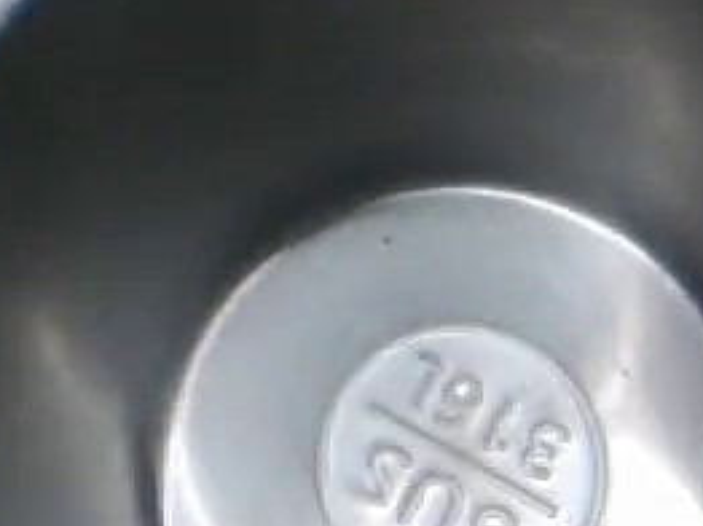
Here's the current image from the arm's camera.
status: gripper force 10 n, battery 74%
- What's the z-distance of the spot at [387, 135] from the camera? I need it in m. Round it. Use a full sentence.
- The photo places the spot at [387, 135] at a depth of 0.13m.
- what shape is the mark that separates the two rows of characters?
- it's a straight line.
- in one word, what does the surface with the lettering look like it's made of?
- metal
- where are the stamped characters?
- they're inside the small ring in the middle of the shiny disc.
- What's the depth to the spot @ [452, 309]? I need it in m. Round it. Use a full sentence.
- The photo places the spot @ [452, 309] at a depth of 0.13m.
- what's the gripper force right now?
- the gripper force is 10 n.
